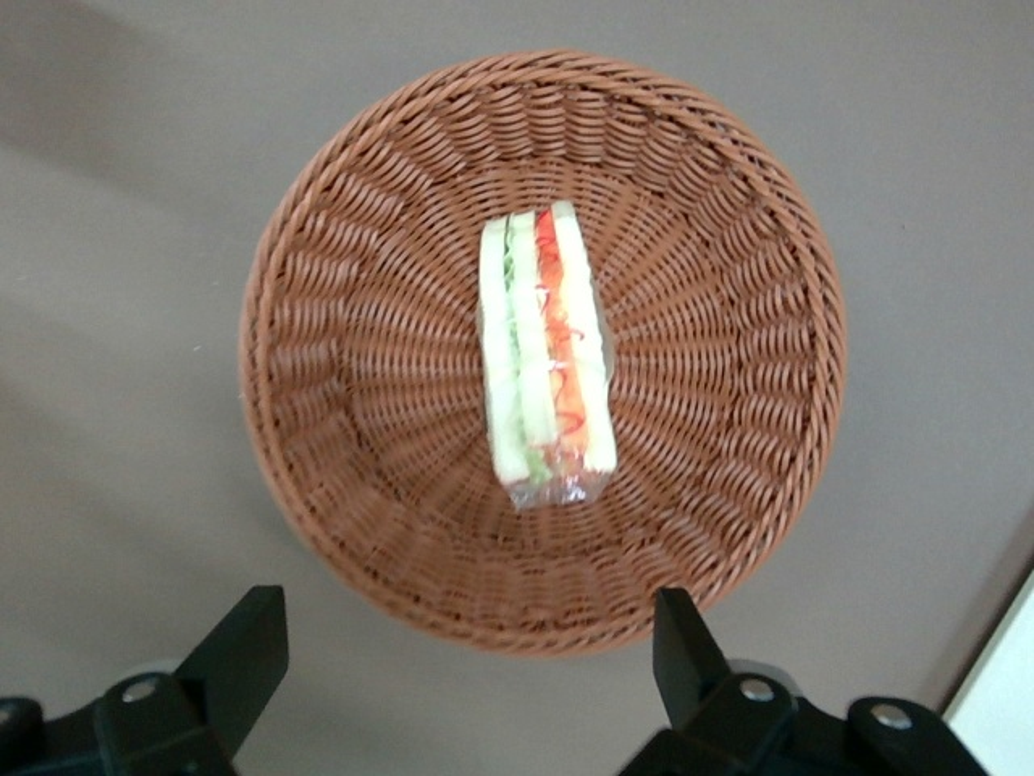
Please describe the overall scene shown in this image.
The view looks down on a round, brown woven basket resting on a plain grey surface, with a wrapped sandwich lying near its centre. Two black gripper fingers extend into the frame from the bottom edge. A pale object is partly visible in the lower right corner.
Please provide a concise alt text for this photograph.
A wrapped sandwich lies in a round brown wicker basket beneath a two-fingered black gripper.
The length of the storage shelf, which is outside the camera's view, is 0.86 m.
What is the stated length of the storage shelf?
The stated length of the storage shelf is 0.86 m.
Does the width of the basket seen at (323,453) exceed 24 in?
no
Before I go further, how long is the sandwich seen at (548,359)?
5.3 in
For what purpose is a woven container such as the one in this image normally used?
Holding or carrying items
